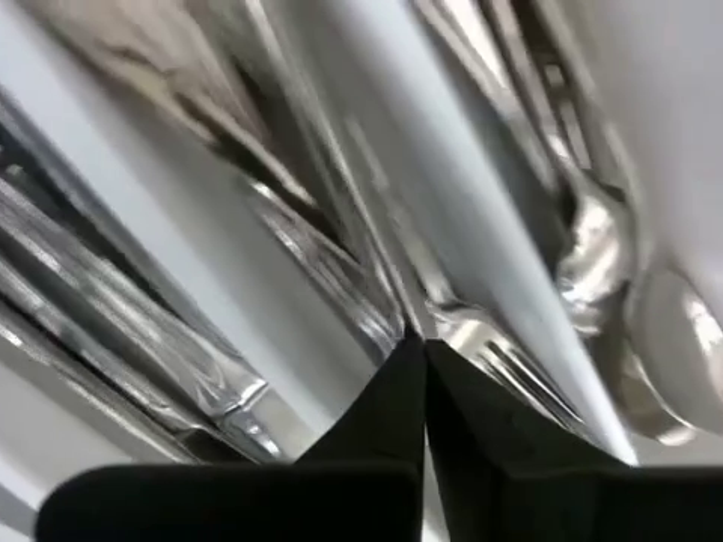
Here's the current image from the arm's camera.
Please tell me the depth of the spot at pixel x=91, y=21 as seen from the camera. 8.9 centimeters
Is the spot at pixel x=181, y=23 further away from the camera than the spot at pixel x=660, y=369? no
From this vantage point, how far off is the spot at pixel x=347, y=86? 9.9 centimeters
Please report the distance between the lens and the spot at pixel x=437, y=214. 11.3 centimeters
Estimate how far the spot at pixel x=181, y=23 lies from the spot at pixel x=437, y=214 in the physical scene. 6.5 centimeters
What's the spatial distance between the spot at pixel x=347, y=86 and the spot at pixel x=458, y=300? 5.9 centimeters
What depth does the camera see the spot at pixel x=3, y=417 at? 11.7 centimeters
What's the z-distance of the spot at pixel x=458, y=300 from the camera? 12.5 centimeters
